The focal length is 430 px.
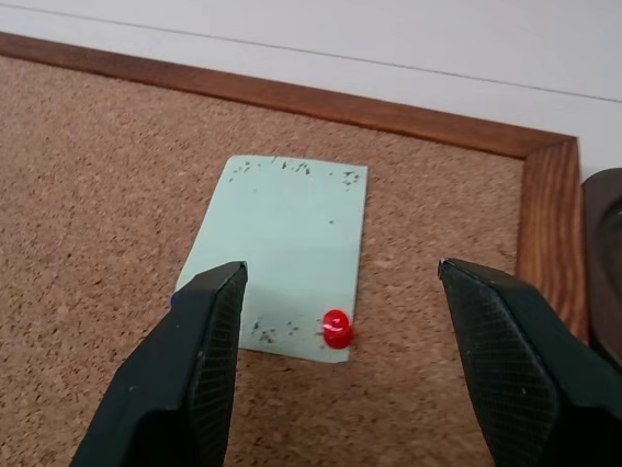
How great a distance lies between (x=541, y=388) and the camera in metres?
0.063

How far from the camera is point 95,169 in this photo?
158mm

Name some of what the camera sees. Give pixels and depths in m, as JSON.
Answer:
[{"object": "green note", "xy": [285, 252], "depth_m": 0.132}]

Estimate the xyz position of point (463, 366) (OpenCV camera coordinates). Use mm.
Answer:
(36, 31, 102)

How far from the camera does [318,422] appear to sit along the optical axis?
0.100m

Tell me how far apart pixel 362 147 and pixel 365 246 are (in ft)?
0.159

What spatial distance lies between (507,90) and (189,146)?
15.6cm

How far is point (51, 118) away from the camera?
17.9cm

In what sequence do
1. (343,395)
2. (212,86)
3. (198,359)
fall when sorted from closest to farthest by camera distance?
(198,359), (343,395), (212,86)

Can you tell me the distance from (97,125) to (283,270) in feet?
0.358

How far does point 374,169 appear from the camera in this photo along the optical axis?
15.7cm

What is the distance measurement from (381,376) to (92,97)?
0.563 feet

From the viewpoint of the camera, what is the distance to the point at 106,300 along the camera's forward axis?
0.121 meters

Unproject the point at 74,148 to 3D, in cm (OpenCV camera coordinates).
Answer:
(-9.3, -3.4, 16.6)

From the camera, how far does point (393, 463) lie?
3.71 inches

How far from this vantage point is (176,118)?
0.178 m

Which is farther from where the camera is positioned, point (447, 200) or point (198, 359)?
point (447, 200)

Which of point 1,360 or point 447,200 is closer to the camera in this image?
point 1,360
